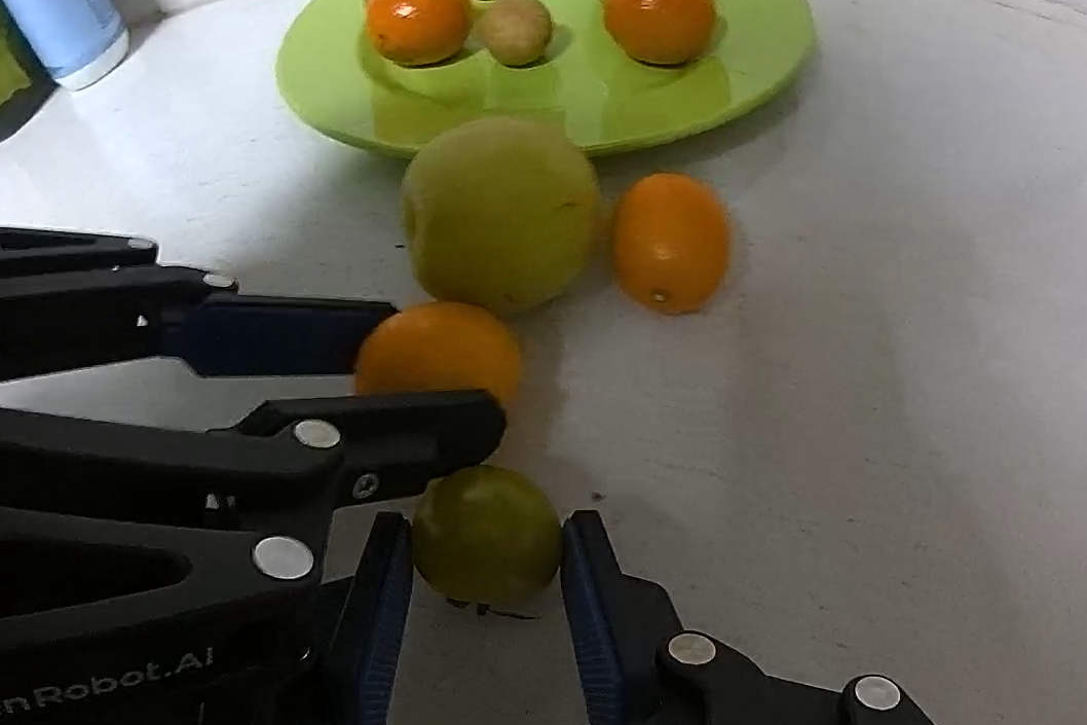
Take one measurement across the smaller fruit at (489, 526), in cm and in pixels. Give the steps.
Real size ≈ 2.8 cm
Endpoints: (464, 607), (508, 469)
Size in pixels = √((508 − 464)² + (607 − 469)²) = 145 px
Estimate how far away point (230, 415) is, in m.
0.17
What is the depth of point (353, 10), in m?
0.25
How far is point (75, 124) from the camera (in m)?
0.29
